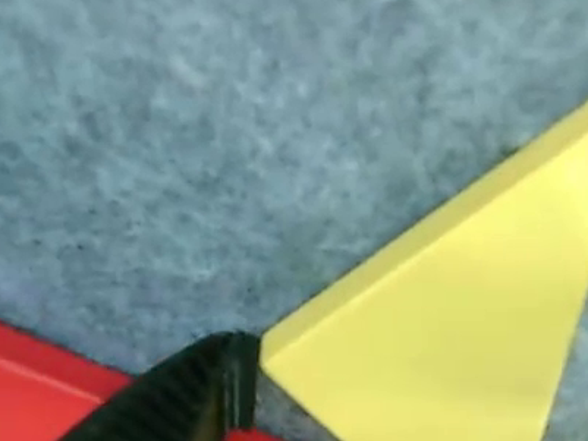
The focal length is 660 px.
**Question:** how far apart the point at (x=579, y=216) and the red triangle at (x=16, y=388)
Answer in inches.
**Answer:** The 3D distance between the point at (x=579, y=216) and the red triangle at (x=16, y=388) comes to 3.6 inches.

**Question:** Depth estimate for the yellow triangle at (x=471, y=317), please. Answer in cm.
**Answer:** Relative to the camera, the yellow triangle at (x=471, y=317) sits at a depth of 10.3 centimetres.

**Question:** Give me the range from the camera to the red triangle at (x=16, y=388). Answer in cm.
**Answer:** The red triangle at (x=16, y=388) lies at roughly 10.9 centimetres from the camera.

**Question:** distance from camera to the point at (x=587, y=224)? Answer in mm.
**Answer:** The camera sees the point at (x=587, y=224) at a depth of 95 millimetres.

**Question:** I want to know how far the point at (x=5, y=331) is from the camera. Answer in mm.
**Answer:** The depth of the point at (x=5, y=331) is 111 millimetres.

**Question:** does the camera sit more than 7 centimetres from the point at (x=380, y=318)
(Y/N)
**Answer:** Y

